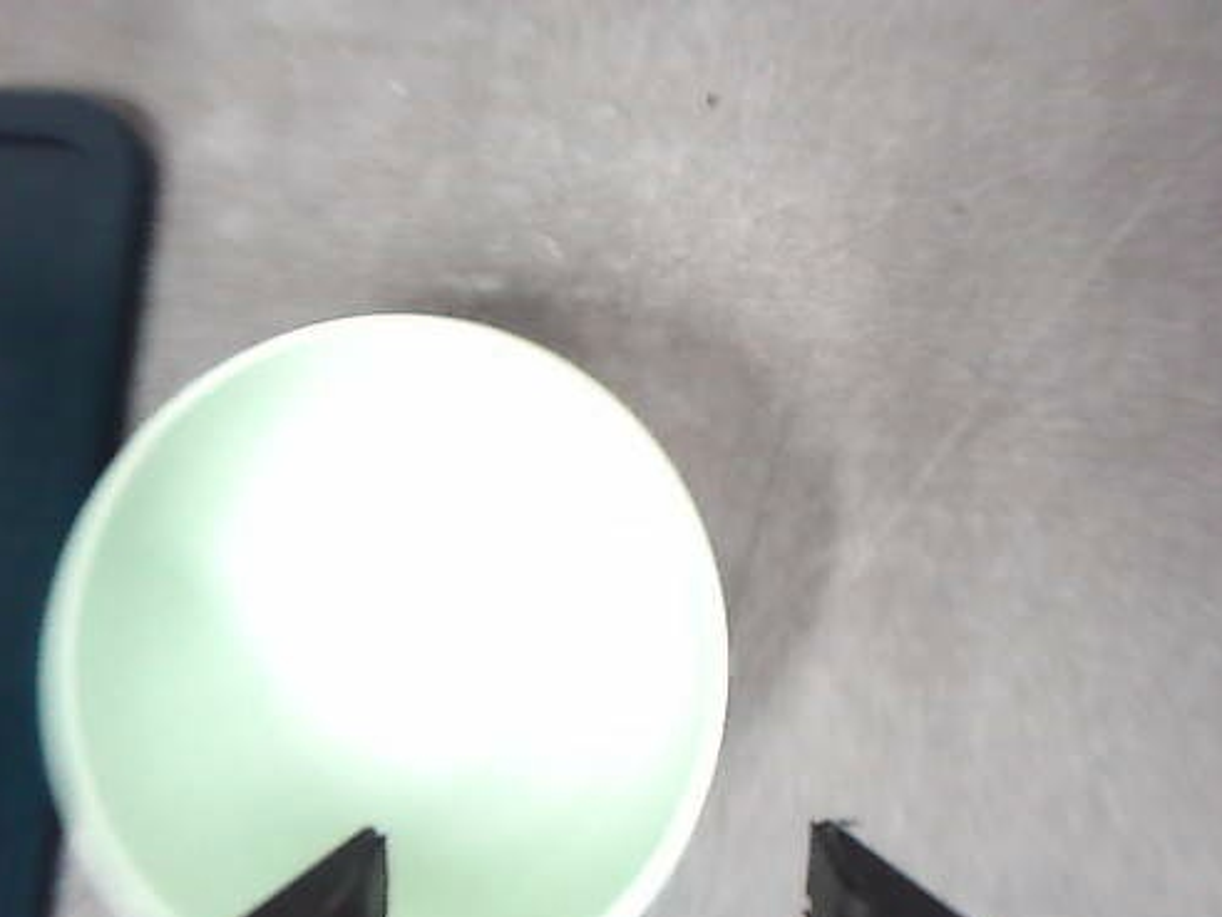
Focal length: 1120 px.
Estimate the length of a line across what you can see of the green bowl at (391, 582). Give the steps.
Actual size ≈ 13.8 cm
Opposite edges: (67, 543), (704, 790)
Size in the image = √((704 − 67)² + (790 − 543)²) = 683 px
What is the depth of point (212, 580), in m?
0.261
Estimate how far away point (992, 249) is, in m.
0.260
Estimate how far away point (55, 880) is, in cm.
28.2
